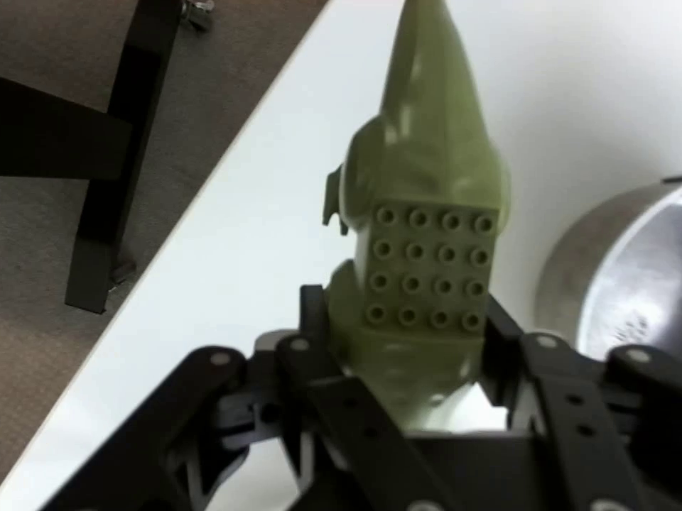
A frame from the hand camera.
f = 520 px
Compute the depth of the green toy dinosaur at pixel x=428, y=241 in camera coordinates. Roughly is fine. 14 centimetres
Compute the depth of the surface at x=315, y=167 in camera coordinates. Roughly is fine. 30 centimetres
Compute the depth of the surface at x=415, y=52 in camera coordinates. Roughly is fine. 14 centimetres
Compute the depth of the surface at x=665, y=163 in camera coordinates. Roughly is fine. 31 centimetres
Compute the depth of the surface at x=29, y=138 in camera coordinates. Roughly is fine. 54 centimetres
